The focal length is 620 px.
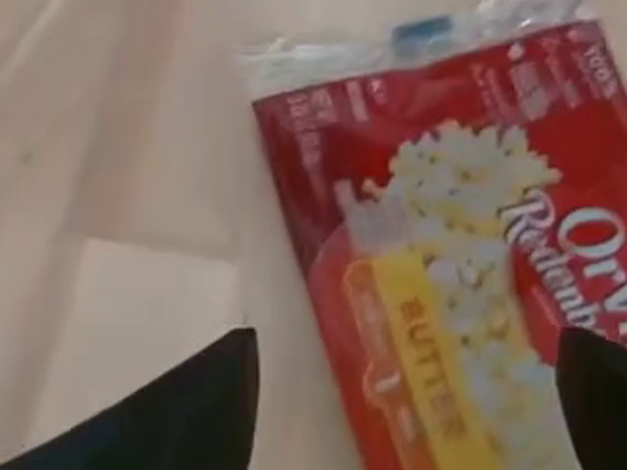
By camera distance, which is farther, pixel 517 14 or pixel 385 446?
pixel 517 14

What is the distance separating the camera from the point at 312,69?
18.1 centimetres

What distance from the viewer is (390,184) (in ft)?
0.543

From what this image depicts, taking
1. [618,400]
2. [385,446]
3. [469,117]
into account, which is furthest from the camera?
[469,117]

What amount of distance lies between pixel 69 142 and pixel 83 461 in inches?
5.06

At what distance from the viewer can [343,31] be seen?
18.5cm

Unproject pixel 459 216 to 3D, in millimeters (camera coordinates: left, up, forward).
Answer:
(-39, 5, 162)

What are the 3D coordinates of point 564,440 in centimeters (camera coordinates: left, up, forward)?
(-6.3, -5.1, 14.9)

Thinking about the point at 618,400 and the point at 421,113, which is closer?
the point at 618,400

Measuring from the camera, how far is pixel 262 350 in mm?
162

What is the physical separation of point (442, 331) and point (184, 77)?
101 millimetres

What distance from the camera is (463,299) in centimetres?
15.7

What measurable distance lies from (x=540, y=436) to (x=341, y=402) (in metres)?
0.051

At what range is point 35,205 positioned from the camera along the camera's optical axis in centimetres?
16.9

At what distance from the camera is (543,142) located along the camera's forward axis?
0.169m

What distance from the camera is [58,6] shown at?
0.183 metres

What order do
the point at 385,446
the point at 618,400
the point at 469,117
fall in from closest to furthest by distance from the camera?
1. the point at 618,400
2. the point at 385,446
3. the point at 469,117

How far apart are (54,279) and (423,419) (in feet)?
0.331

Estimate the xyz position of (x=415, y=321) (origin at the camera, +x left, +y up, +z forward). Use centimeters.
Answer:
(-2.6, -2.2, 15.5)

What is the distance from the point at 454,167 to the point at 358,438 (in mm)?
76

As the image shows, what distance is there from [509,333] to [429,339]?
0.021 m

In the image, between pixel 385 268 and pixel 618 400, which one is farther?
pixel 385 268

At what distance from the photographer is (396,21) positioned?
0.186 metres
